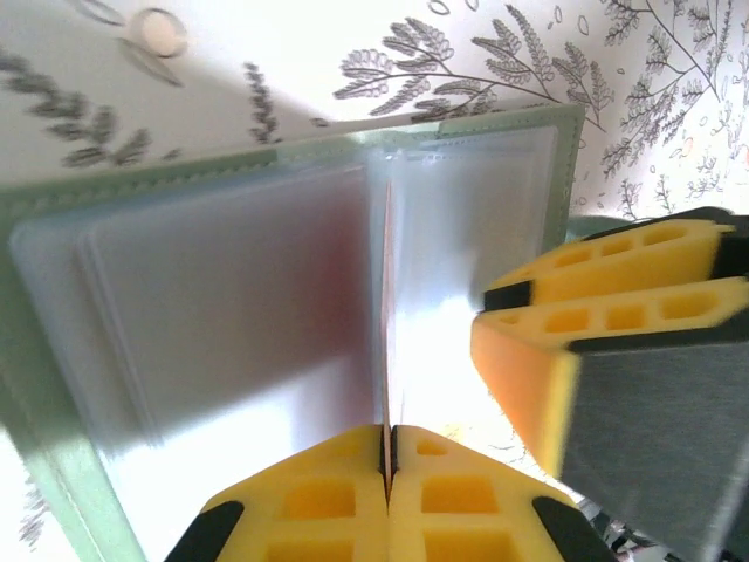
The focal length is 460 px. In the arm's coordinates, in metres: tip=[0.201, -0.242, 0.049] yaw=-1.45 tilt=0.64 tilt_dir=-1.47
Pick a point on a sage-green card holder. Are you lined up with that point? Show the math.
Sage-green card holder: pixel (70, 199)
Spot straight below the gripper: (303, 364)
Offset right in the picture ≈ -0.039 m
Offset up in the picture ≈ 0.052 m
Picture right, in the arm's axes = (cos(yaw), sin(yaw)) = (cos(-1.45), sin(-1.45)) = (0.121, -0.993)
Picture up, in the arm's axes = (-sin(yaw), cos(yaw)) = (0.993, 0.121)
Move = offset right × picture right + offset up × picture up = -0.039 × (0.121, -0.993) + 0.052 × (0.993, 0.121) = (0.047, 0.045) m
Target = tip + move = (0.201, -0.242) + (0.047, 0.045) = (0.248, -0.197) m
Distance to move = √(0.047² + 0.045²) = 0.065 m
Lined up (within 0.02 m)? 0.065 ≥ 0.02, so no
